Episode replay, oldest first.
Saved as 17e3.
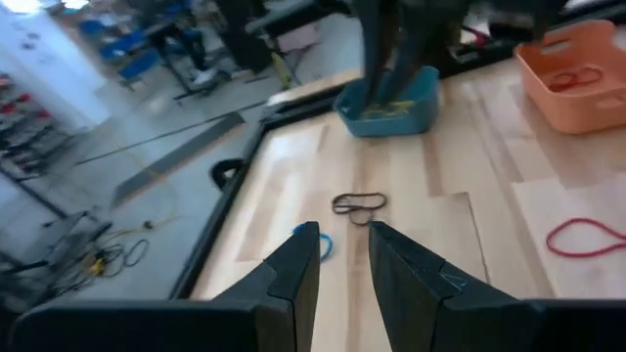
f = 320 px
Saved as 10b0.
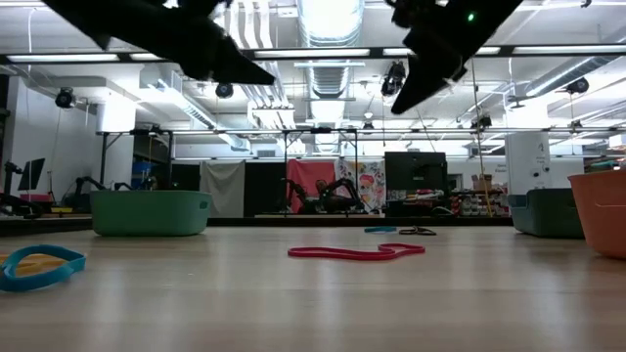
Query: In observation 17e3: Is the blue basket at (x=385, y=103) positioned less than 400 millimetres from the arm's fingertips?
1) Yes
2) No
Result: 1
